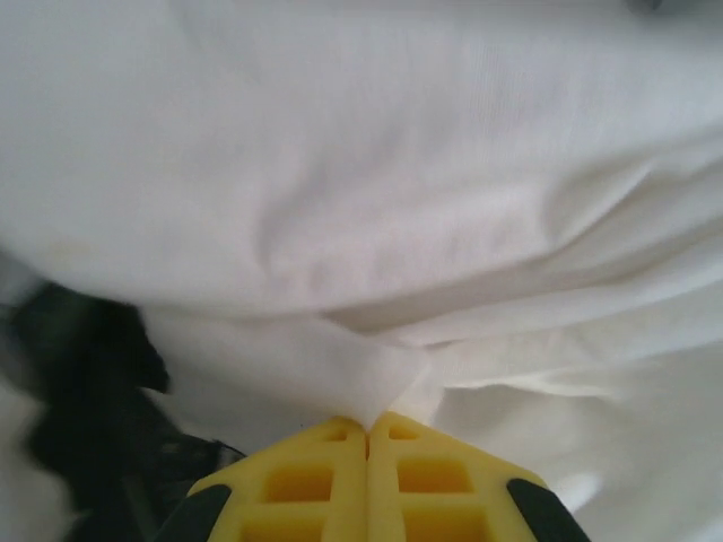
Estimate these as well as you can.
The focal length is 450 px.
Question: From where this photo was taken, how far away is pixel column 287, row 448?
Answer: Roughly 7.5 cm from the viewpoint.

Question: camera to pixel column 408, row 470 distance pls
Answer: It's roughly 7.2 cm from the lens.

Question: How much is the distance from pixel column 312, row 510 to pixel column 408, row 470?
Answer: It comes to 1.9 cm.

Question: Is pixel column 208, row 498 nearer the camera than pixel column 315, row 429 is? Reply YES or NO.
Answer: YES.

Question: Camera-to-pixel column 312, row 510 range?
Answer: Maybe 5.9 cm.

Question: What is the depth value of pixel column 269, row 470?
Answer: Its depth is about 6.9 cm.

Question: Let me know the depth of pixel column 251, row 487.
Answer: 6.4 cm, roughly.

